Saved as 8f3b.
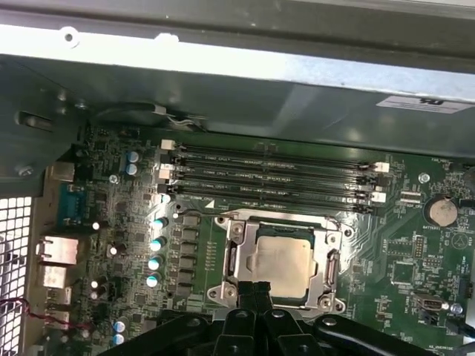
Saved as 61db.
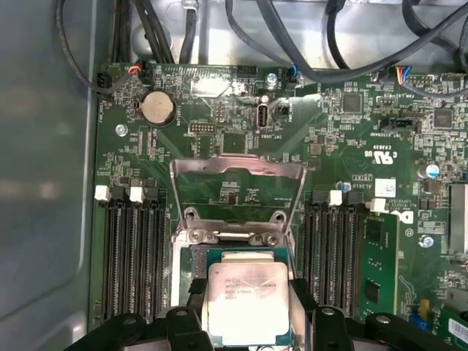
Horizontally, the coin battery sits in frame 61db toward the left.
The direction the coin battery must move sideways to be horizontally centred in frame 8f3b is left.
